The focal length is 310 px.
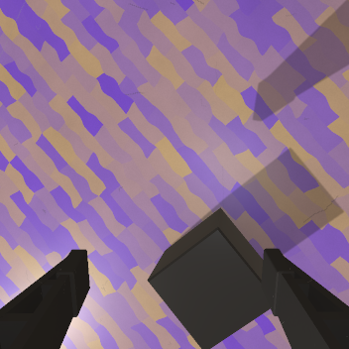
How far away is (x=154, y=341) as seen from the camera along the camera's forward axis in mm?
223

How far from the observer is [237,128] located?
0.20 metres

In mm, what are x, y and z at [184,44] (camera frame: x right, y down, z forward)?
(7, -85, 198)

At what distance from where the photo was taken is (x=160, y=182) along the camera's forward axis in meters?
0.21

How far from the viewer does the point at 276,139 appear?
194 mm

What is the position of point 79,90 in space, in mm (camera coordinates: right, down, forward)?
(-66, -59, 214)

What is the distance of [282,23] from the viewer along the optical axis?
0.19 m

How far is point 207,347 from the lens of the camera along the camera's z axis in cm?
16.4

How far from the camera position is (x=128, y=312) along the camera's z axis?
8.82 inches

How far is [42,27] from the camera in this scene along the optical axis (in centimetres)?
21.4

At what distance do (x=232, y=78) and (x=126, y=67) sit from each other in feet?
0.23

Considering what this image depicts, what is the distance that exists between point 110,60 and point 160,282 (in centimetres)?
14.7

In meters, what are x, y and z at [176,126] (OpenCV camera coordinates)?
(0.001, -0.032, 0.204)

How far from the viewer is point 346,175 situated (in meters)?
0.19

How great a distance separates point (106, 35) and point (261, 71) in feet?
0.35
